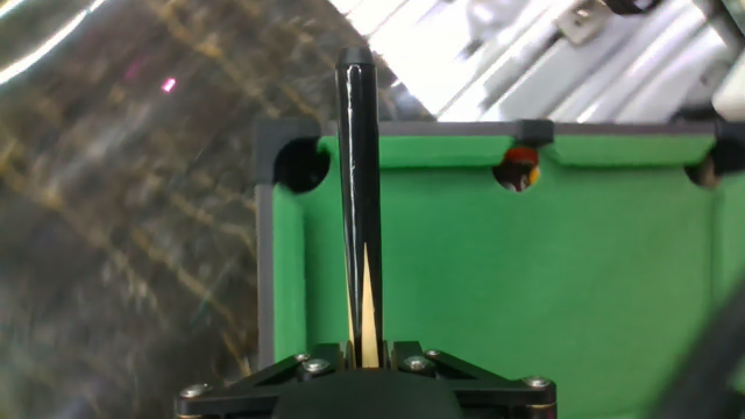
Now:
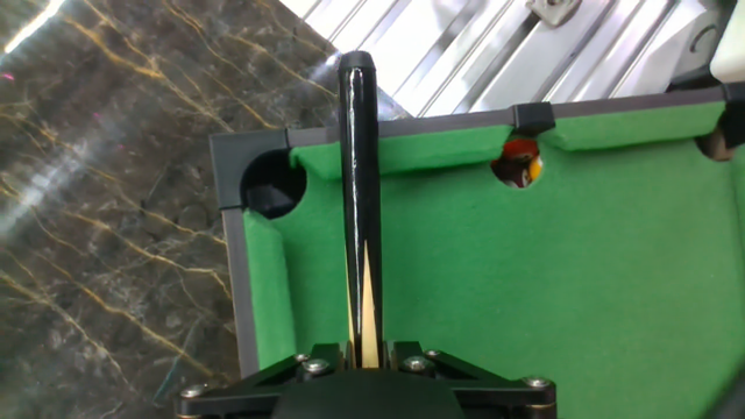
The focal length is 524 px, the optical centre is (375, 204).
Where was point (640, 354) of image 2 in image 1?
[604, 350]
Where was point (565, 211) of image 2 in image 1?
[555, 217]
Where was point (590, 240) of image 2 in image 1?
[574, 245]
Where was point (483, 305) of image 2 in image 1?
[470, 290]
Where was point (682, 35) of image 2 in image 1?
[697, 65]
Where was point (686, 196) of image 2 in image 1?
[669, 216]
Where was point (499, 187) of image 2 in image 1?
[499, 190]
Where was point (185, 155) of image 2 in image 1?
[230, 127]
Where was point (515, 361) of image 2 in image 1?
[491, 341]
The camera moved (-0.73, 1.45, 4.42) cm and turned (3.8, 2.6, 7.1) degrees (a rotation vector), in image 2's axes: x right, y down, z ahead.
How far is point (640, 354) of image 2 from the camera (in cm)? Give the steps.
In image 1: (604, 350)
Lens distortion: small
With the camera's turn undone = (604, 350) rotated by (-3.8, -2.6, -7.1) degrees = (599, 357)
Disparity in x = 599 − 640 = -41 px
Pixels from centre = 599 − 375 = 224 px
Depth = (focal length × move right − pixels from centre × move ahead) / disparity = (524 × (-0.73) − 224 × 4.42) / (-41) = (-382.52 − 990.08) / (-41) = -1372.6 / (-41) = 33.5 cm
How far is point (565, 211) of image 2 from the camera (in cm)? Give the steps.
In image 1: (555, 217)
Lens distortion: small
With the camera's turn undone = (555, 217) rotated by (-3.8, -2.6, -7.1) degrees = (532, 231)
Disparity in x = 532 − 565 = -33 px
Pixels from centre = 532 − 375 = 157 px
Depth = (focal length × move right − pixels from centre × move ahead) / disparity = (524 × (-0.73) − 157 × 4.42) / (-33) = (-382.52 − 693.94) / (-33) = -1076.46 / (-33) = 32.6 cm
